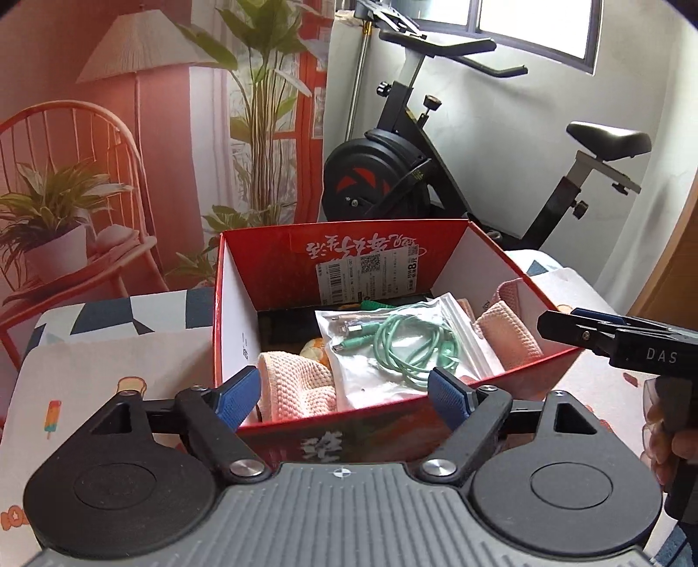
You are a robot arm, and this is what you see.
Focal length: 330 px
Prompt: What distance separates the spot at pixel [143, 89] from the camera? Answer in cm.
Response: 42.3

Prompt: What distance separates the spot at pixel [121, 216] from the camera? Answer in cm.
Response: 53.1

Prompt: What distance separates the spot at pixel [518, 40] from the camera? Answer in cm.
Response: 81.0

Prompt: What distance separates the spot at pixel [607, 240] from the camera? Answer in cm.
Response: 84.8

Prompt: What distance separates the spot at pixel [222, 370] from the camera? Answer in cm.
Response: 20.0

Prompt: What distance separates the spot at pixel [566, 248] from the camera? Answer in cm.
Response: 97.2

